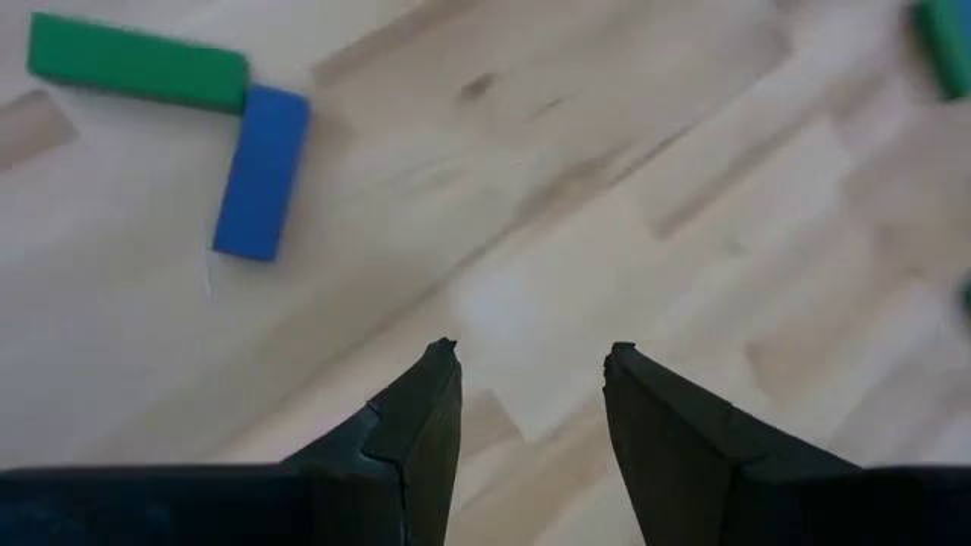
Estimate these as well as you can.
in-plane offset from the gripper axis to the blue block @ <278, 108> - 103 mm left; 52 mm up.
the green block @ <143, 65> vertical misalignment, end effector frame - 69 mm up.
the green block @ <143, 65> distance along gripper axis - 119 mm.
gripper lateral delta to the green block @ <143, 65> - 152 mm left.
